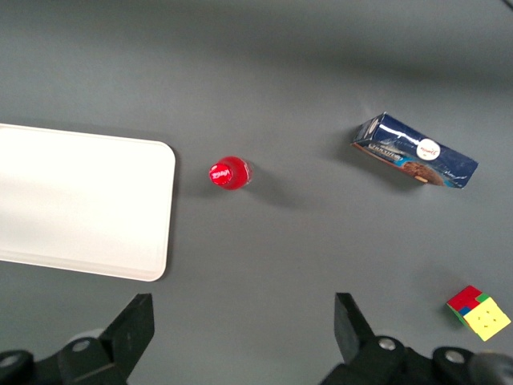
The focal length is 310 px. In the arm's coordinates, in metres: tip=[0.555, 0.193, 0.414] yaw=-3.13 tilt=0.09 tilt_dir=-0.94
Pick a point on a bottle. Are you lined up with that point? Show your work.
Bottle: at (232, 172)
Going straight down, the gripper lands at: (268, 208)
Gap right in the image ≈ -0.039 m
Gap up in the image ≈ 0.066 m
Image right, in the arm's axes = (cos(yaw), sin(yaw)) = (cos(-3.13), sin(-3.13)) = (-1.000, -0.012)
Image up, in the arm's axes = (-sin(yaw), cos(yaw)) = (0.012, -1.000)
Move = gap right * image right + gap up * image up = -0.039 * (-1.000, -0.012) + 0.066 * (0.012, -1.000) = (0.040, -0.066) m
New position = tip + move = (0.555, 0.193) + (0.040, -0.066) = (0.595, 0.127) m
Distance to move = sqrt(0.040^2 + (-0.066)^2) = 0.077 m
Lined up (within 0.02 m)? 0.077 >= 0.02, so no
